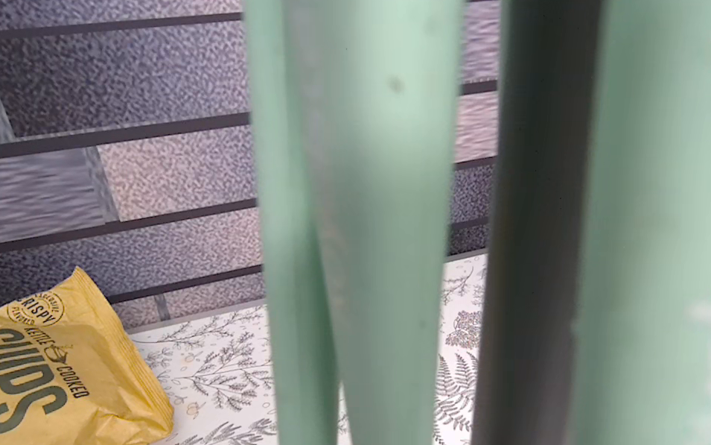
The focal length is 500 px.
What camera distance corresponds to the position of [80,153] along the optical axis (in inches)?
20.23

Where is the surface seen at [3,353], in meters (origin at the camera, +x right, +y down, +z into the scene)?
(-0.289, 0.103, 0.422)

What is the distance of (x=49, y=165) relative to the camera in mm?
510

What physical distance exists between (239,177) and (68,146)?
0.164 meters

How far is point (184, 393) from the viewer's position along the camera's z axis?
490 mm

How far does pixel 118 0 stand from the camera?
470 mm

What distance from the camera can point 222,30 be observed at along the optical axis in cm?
50.5

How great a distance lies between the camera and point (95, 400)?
0.418 metres

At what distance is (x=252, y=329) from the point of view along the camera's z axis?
563 mm

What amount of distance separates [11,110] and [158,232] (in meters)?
0.169

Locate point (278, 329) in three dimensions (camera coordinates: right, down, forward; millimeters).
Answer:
(-12, 16, 78)

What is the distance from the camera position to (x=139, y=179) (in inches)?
21.28

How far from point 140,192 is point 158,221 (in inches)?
1.40

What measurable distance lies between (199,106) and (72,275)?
214 millimetres

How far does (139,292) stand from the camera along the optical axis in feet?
1.952

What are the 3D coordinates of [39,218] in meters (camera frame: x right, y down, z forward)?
(-0.320, -0.002, 0.529)
